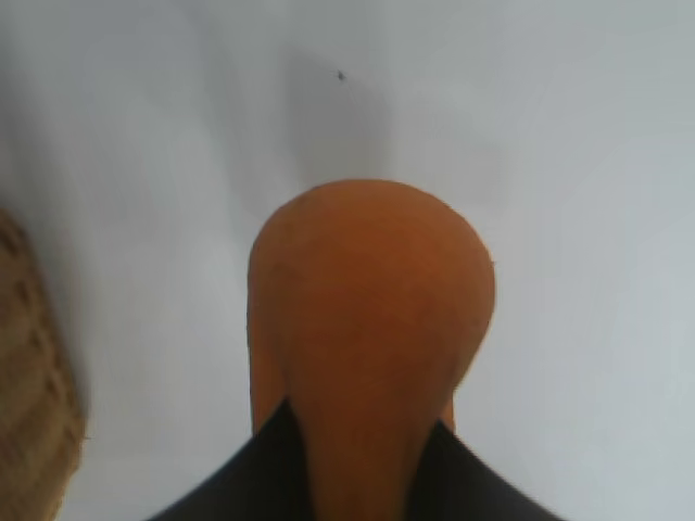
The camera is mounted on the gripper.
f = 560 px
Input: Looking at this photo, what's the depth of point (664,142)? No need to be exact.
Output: 17 cm.
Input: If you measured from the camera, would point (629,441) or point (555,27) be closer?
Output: Point (555,27).
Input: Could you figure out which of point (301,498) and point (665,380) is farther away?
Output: Point (665,380).
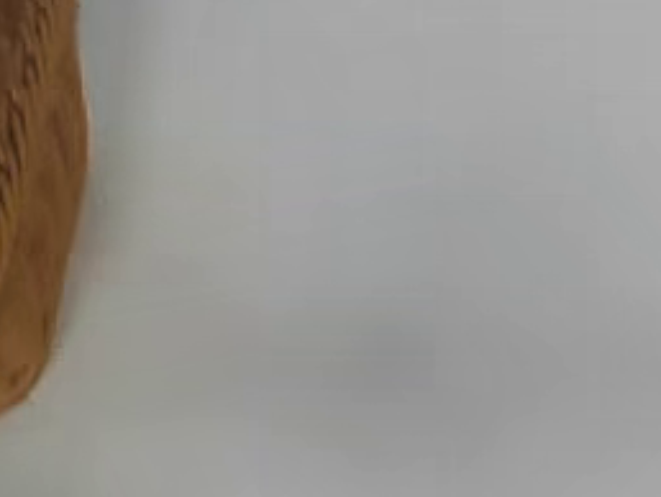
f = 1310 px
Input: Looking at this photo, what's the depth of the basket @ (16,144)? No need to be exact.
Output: 42 cm.
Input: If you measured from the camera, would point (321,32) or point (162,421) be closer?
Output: Point (162,421).
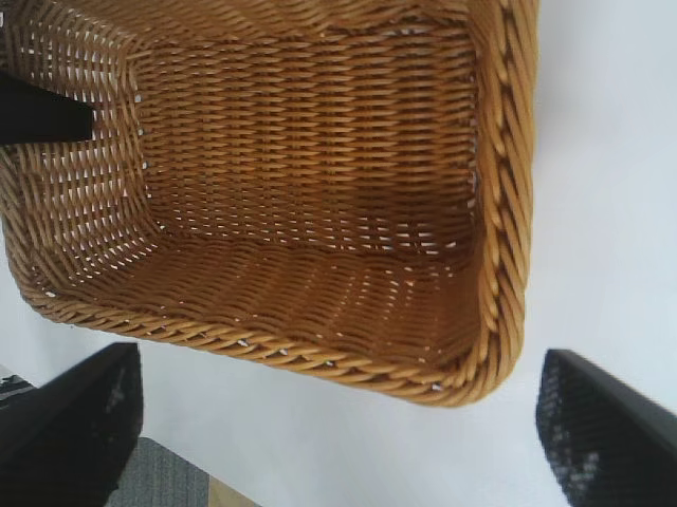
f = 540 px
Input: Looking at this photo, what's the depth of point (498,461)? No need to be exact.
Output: 30 cm.
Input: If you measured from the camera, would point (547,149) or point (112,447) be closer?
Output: Point (112,447).
